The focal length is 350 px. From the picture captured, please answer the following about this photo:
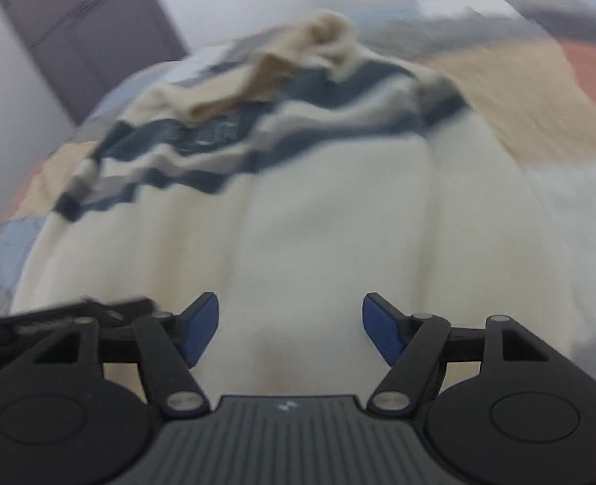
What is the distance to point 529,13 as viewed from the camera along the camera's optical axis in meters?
0.414

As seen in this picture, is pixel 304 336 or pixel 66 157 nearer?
pixel 304 336

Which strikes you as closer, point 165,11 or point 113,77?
point 165,11

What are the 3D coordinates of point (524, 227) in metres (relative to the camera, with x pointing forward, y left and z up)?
(0.211, -0.158, 0.008)

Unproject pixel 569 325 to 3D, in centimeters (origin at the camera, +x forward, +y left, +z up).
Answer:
(16.1, -16.1, -5.2)

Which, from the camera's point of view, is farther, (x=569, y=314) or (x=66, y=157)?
(x=66, y=157)

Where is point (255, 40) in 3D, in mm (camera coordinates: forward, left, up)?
(714, 97, 460)

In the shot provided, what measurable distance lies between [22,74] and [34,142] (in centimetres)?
40.3

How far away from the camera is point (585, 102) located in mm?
276

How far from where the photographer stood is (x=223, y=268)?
28.4cm

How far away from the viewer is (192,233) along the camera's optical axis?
32.3cm

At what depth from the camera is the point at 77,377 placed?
0.188 feet

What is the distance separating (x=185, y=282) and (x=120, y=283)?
7.9cm

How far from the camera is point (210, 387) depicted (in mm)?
216

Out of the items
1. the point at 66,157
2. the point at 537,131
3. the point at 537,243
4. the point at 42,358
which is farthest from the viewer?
the point at 66,157

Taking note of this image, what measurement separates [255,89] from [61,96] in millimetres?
1772

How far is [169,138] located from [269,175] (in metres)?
0.199

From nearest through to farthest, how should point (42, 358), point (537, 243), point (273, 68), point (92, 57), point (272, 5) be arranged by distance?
1. point (42, 358)
2. point (537, 243)
3. point (273, 68)
4. point (272, 5)
5. point (92, 57)

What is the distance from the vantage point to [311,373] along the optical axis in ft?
0.666

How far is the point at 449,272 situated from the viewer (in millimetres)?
214

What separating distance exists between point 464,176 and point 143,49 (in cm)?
150.5

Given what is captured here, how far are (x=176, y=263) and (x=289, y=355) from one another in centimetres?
14.8

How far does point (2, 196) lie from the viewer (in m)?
1.294
